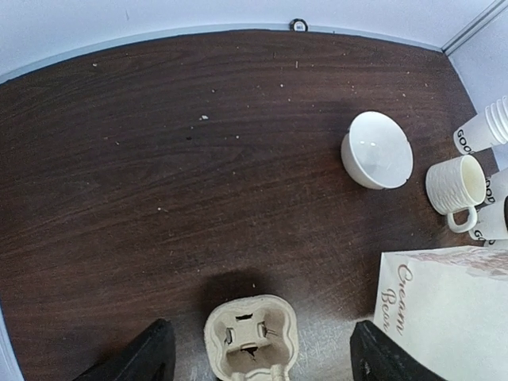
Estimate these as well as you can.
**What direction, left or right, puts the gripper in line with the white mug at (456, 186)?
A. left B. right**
B

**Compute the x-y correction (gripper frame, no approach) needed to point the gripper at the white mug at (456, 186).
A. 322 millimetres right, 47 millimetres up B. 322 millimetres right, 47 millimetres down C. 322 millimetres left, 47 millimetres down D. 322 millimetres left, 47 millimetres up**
B

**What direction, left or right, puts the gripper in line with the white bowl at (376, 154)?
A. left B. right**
B

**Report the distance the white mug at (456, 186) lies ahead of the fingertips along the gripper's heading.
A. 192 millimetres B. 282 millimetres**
B

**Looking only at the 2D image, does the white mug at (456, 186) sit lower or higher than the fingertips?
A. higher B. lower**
A

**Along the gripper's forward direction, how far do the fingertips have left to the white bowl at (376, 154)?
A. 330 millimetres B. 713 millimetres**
A

